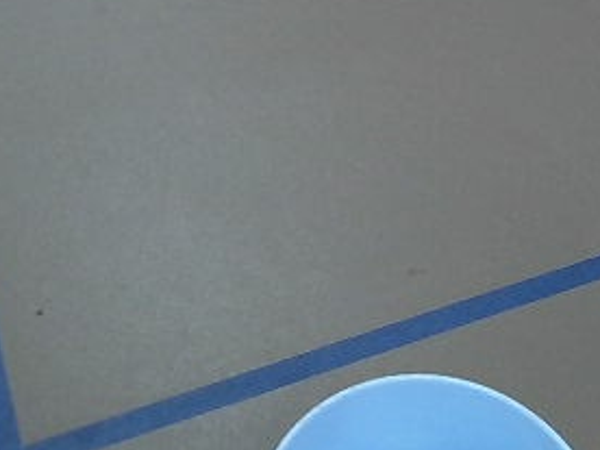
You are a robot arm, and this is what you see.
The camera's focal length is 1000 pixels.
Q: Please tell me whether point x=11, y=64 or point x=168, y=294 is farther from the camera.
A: Point x=11, y=64.
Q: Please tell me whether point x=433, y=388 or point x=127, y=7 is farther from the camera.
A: Point x=127, y=7.
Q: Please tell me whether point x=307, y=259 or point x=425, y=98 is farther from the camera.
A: Point x=425, y=98.
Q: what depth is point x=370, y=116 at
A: 435 mm.
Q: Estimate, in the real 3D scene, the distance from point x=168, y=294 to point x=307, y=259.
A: 54 mm.
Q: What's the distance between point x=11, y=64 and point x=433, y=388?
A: 291 mm.
